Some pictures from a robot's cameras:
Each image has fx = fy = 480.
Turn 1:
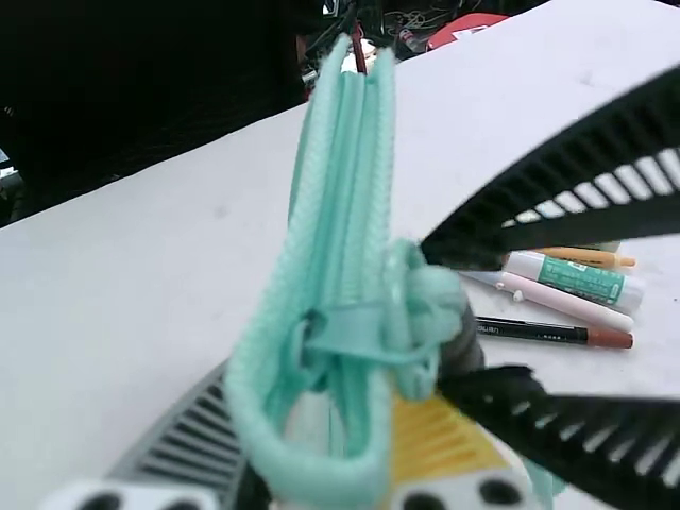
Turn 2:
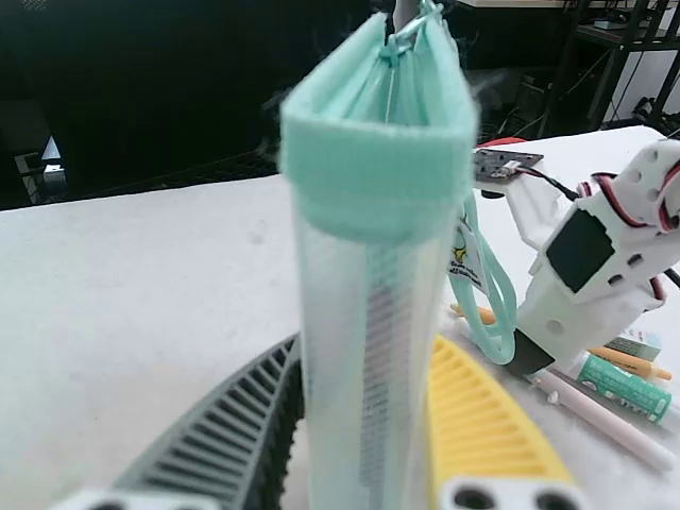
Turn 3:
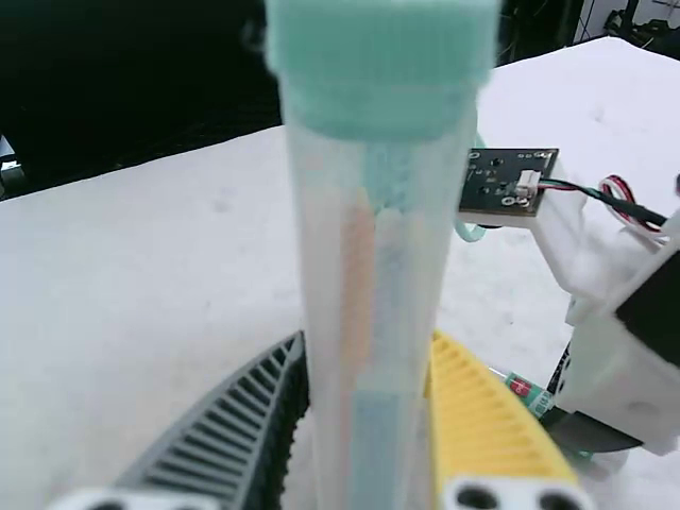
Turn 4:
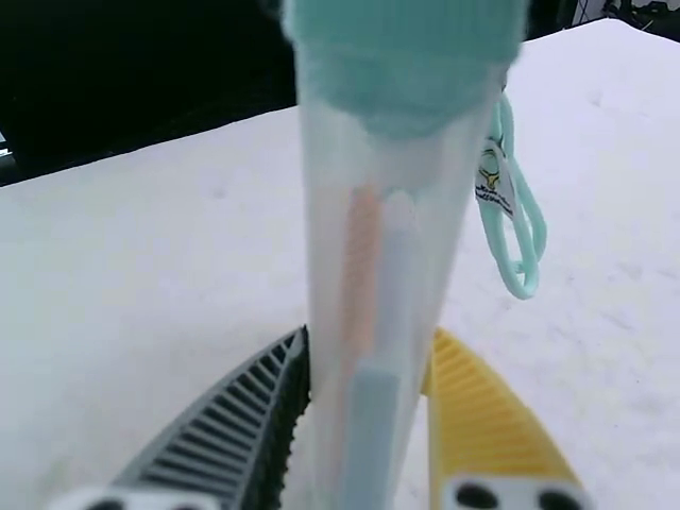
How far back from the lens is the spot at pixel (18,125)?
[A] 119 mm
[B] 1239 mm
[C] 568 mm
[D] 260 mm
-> [C]
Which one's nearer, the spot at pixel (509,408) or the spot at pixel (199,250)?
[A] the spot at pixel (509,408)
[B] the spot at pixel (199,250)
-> [A]
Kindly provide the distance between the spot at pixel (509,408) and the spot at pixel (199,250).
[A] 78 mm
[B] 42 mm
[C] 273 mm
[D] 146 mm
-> [C]
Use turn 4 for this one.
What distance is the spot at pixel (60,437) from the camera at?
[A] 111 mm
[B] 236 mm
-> [B]
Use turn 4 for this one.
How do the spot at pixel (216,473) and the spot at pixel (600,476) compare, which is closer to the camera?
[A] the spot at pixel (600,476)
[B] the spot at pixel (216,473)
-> [B]
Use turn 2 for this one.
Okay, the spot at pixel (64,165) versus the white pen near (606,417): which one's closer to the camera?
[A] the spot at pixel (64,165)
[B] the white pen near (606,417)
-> [B]
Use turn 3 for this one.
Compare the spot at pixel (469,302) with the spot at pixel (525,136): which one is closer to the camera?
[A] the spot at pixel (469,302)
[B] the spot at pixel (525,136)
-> [A]
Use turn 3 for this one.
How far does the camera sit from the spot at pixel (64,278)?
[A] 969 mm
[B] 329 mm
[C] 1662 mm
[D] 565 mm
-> [B]
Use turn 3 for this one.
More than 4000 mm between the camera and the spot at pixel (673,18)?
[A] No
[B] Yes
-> [A]
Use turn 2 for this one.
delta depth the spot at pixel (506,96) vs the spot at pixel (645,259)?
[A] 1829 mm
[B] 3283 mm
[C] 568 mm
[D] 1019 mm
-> [A]
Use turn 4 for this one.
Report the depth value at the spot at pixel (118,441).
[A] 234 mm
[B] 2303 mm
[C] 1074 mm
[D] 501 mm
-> [A]
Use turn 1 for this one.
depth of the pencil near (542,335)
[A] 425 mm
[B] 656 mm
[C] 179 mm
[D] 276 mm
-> [D]
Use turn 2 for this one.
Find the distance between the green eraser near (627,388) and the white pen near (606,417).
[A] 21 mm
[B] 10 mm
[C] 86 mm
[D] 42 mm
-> [A]
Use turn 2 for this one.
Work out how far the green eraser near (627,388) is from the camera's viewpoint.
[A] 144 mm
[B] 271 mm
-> [B]
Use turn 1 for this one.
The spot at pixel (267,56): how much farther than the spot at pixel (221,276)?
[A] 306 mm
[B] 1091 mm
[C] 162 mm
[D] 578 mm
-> [A]
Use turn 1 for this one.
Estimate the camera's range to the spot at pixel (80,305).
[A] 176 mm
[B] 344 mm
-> [B]
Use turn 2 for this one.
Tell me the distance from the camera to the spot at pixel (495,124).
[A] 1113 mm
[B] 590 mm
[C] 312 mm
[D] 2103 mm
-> [D]
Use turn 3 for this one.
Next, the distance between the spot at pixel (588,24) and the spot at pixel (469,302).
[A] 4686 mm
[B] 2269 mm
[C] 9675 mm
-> [B]
